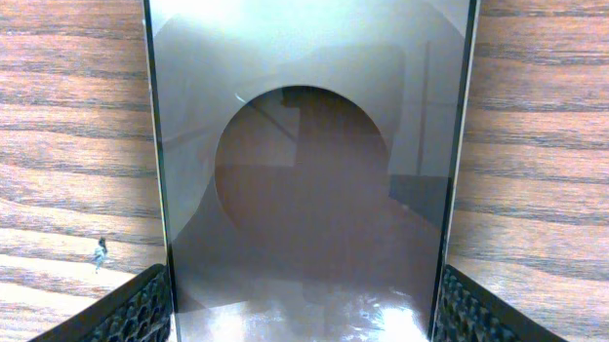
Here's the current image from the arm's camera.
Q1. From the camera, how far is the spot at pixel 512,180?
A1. about 3.4in

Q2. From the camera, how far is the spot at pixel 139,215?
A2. about 3.8in

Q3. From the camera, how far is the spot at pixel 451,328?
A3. about 3.6in

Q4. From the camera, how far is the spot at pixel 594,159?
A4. about 3.3in

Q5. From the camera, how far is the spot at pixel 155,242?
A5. about 3.9in

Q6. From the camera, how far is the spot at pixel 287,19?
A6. about 3.0in

